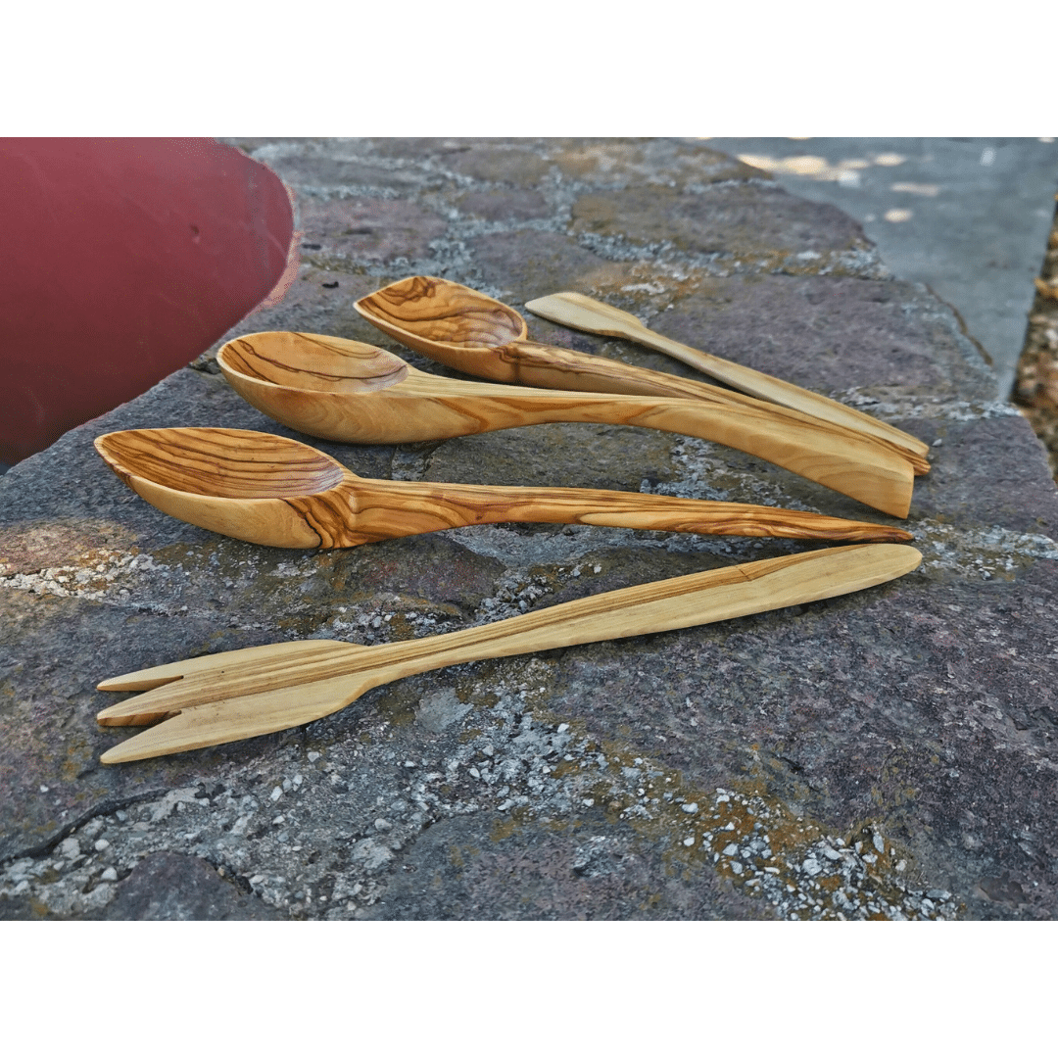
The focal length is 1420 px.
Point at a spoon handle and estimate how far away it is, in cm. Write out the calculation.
Position in the image: (572, 507)
Edges: (302, 504), (911, 538)
Size in the image = sqrt((911 - 302)^2 + (538 - 504)^2) = 610 px
True size ≈ 22.0 cm
Depth = focal length * true size / size in the image = 1420 * 22.0 / 610 = 51.2 cm
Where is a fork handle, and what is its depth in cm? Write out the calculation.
Position in the image: (657, 607)
Edges: (373, 662), (920, 556)
Size in the image = sqrt((920 - 373)^2 + (662 - 556)^2) = 557 px
True size ≈ 19.2 cm
Depth = focal length * true size / size in the image = 1420 * 19.2 / 557 = 48.9 cm
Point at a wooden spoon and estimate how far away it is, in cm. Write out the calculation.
Position in the image: (387, 510)
Edges: (115, 472), (908, 536)
Size in the image = sqrt((908 - 115)^2 + (536 - 472)^2) = 796 px
True size ≈ 28.8 cm
Depth = focal length * true size / size in the image = 1420 * 28.8 / 796 = 51.4 cm
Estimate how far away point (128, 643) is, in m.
0.483
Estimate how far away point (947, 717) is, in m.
0.462
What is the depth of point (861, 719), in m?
0.461
